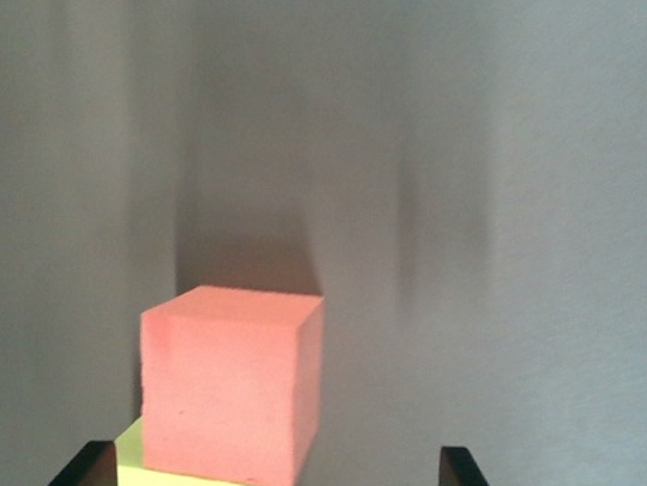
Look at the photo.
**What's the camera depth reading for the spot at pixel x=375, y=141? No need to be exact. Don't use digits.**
nine inches

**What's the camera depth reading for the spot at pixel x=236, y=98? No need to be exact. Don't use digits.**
ten inches

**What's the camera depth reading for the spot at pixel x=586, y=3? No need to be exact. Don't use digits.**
eight inches

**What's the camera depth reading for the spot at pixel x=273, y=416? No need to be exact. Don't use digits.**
eight inches

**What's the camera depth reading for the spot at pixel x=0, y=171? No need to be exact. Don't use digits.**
eleven inches

